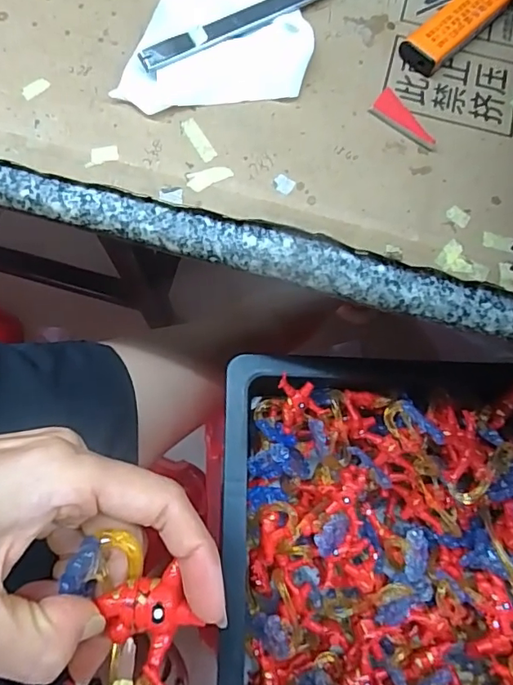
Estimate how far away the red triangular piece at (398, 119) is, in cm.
26.8
